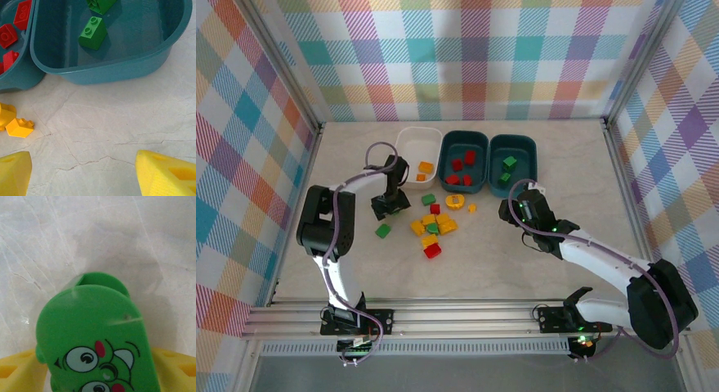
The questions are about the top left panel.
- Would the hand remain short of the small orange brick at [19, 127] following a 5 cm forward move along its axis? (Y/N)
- Y
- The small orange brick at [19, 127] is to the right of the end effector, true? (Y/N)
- N
